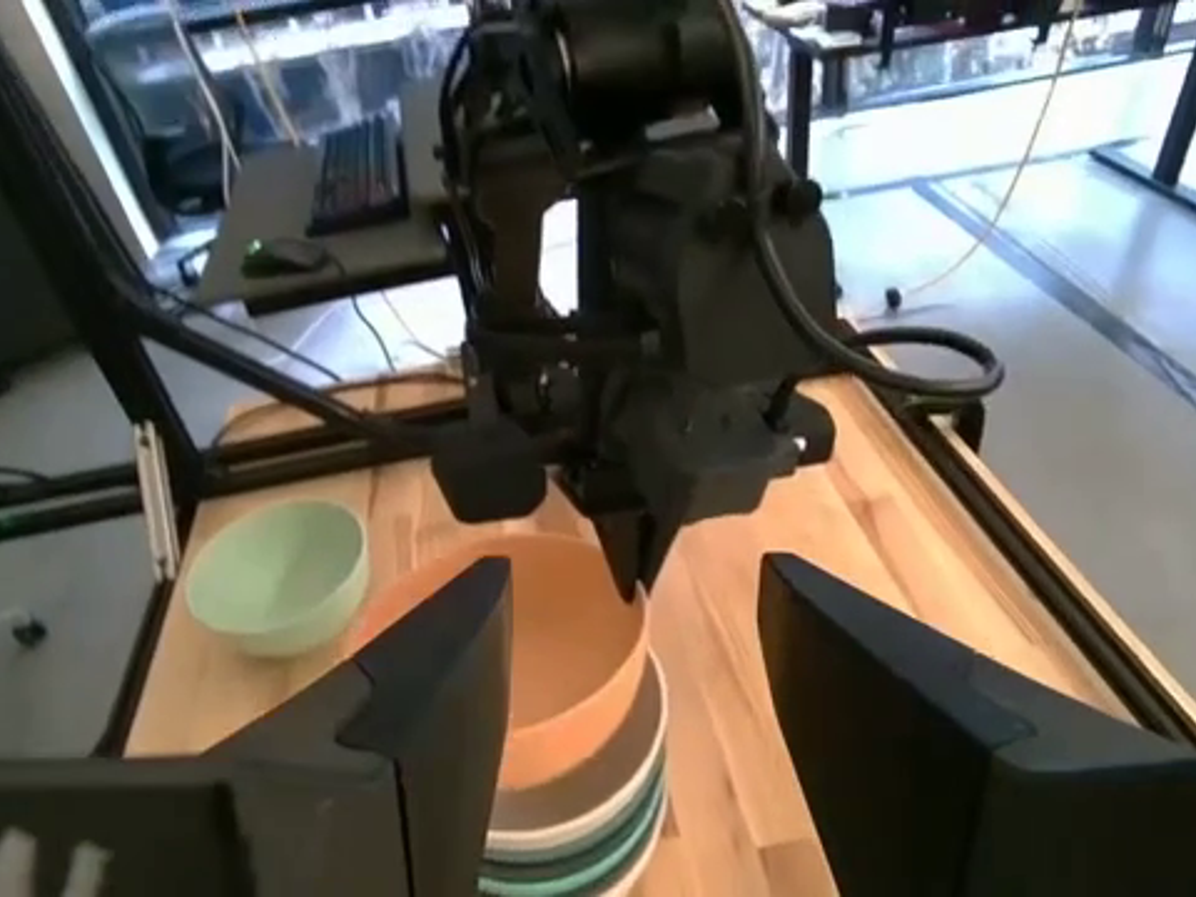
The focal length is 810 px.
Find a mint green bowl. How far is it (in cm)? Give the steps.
Location: (280, 576)
Opposite edges: (188, 579), (367, 579)
Apparent size = 367 - 188 = 179 px
Actual size ≈ 15.1 cm
Depth = focal length * actual size / apparent size = 810 * 15.1 / 179 = 68.3 cm
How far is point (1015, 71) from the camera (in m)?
4.097
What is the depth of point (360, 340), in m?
2.680
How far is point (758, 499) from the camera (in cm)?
33.0
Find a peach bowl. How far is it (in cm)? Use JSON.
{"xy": [579, 656], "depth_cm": 40.0}
